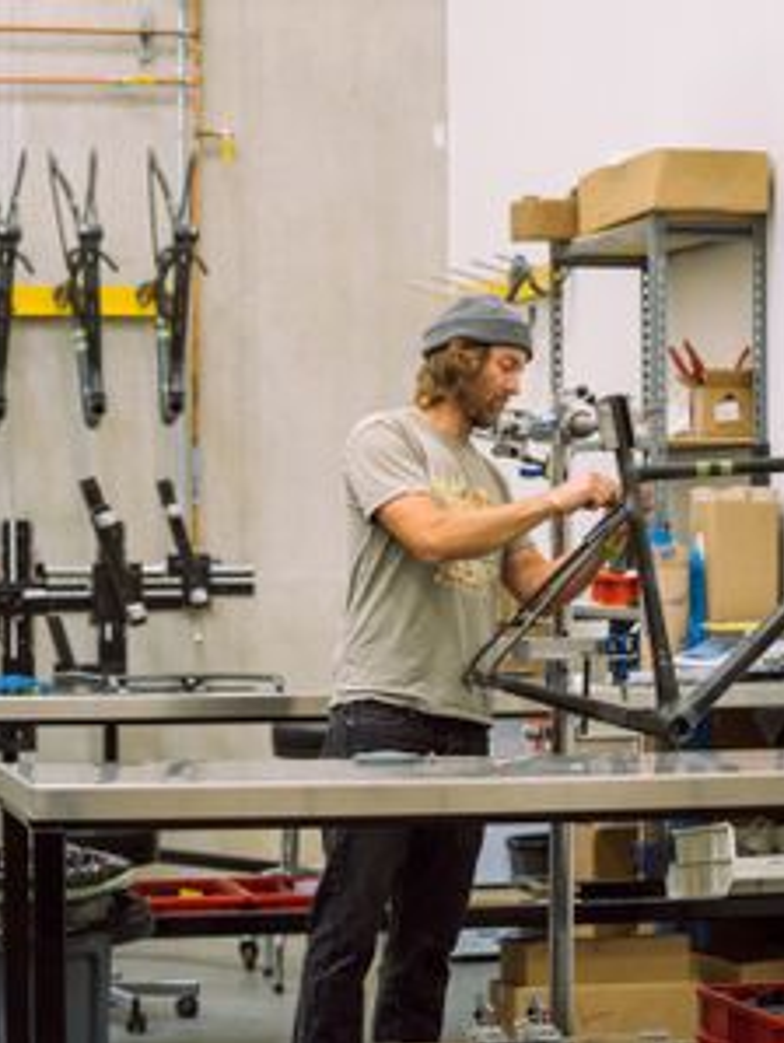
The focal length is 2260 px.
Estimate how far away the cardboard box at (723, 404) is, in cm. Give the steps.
Endpoints: (720, 366), (720, 441)
True size ≈ 16.3 cm
Size in the image = 441 - 366 = 75 px
Depth = focal length × true size / size in the image = 2260 × 16.3 / 75 = 491.2 cm
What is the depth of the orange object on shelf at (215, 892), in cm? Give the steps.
Endpoints: (137, 891), (317, 885)
True size ≈ 36.6 cm
Size in the image = √((317 - 137)² + (891 - 885)²) = 180 px
Depth = focal length × true size / size in the image = 2260 × 36.6 / 180 = 459.5 cm
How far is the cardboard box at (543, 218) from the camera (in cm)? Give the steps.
Endpoints: (508, 219), (578, 219)
True size ≈ 16.2 cm
Size in the image = 578 - 508 = 70 px
Depth = focal length × true size / size in the image = 2260 × 16.2 / 70 = 523.0 cm
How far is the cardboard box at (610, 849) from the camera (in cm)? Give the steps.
Endpoints: (572, 852), (640, 852)
True size ≈ 14.8 cm
Size in the image = 640 - 572 = 68 px
Depth = focal length × true size / size in the image = 2260 × 14.8 / 68 = 491.9 cm
